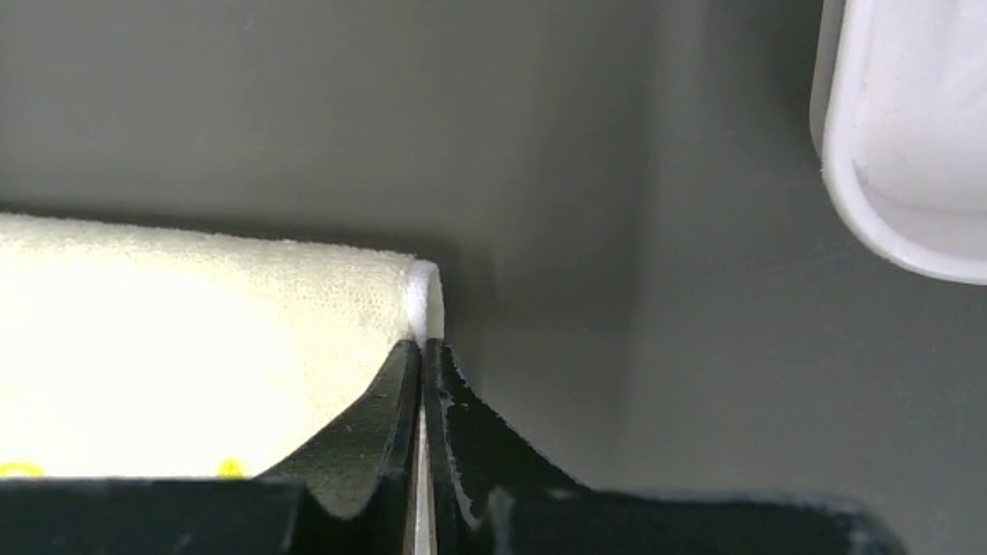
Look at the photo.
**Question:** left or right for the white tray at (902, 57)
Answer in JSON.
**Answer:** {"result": "right"}

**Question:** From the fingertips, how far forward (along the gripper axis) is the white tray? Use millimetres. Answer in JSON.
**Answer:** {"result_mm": 17}

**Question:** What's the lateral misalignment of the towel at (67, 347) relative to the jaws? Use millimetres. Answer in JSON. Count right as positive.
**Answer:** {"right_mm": -99}

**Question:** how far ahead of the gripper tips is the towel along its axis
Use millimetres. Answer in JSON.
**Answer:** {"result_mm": 20}

